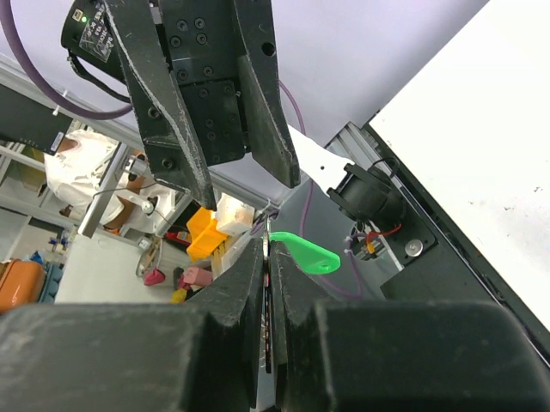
> Quick one: depth of the point at x=394, y=163? A rough figure will do.
Approx. 661 mm
> Estimate how far from the lens the point at x=481, y=397 is. A rough figure will do.
Approx. 28 mm
> distance the point at x=394, y=163 and the point at x=329, y=174
A rough figure will do.
Approx. 199 mm
> Depth estimate for the point at x=252, y=109, please. A rough figure will do.
Approx. 188 mm
> Quick one: depth of the point at x=457, y=196? A rough figure will do.
Approx. 534 mm
> Say which is more distant from the camera: the point at x=141, y=233 or the point at x=511, y=114.
The point at x=141, y=233
> From the camera, how far is the point at x=329, y=174? A rough figure will do.
Approx. 532 mm
